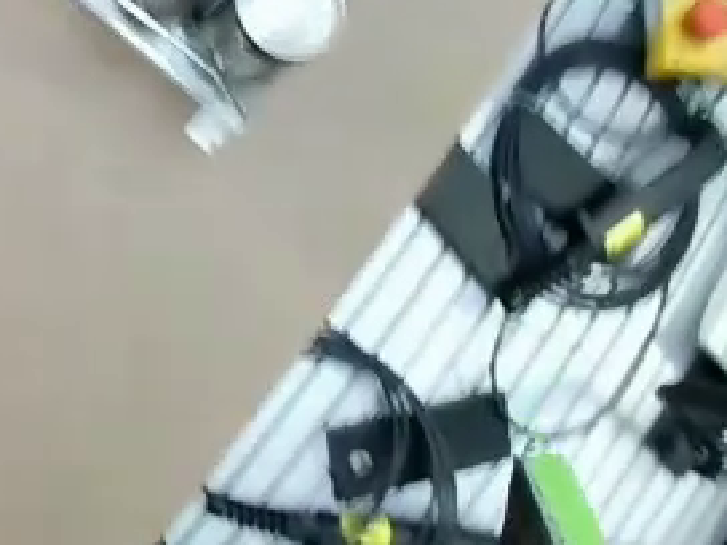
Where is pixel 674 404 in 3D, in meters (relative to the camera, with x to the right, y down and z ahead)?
(0.248, 0.104, 0.739)

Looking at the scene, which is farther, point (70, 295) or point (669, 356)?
point (669, 356)

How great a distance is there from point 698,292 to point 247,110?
0.519 meters

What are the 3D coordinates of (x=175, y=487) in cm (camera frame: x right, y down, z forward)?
(-10.6, 12.6, 54.6)

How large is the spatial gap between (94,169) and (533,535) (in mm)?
431

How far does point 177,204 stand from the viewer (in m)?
0.539

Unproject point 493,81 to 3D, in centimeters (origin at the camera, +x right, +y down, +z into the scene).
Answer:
(8.6, -12.1, 61.5)

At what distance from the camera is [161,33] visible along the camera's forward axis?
1.702 ft

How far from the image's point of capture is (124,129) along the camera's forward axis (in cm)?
52.6

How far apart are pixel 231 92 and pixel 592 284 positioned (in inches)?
16.01

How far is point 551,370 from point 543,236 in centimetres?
11.3

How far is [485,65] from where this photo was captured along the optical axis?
24.10 inches

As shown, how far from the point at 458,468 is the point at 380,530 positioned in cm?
8.2

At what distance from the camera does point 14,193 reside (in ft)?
1.653

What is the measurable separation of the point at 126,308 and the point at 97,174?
7.7 centimetres

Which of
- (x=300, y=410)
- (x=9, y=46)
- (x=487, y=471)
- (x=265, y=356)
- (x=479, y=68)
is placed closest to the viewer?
(x=9, y=46)

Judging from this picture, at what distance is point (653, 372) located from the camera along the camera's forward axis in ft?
2.801

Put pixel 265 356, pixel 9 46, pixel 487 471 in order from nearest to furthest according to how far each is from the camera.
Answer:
pixel 9 46, pixel 265 356, pixel 487 471

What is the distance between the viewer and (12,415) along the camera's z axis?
0.508m

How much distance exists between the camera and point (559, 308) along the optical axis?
2.653 feet

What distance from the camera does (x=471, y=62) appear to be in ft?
1.997

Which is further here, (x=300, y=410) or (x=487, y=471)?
(x=487, y=471)

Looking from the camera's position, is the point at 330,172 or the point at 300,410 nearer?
the point at 330,172
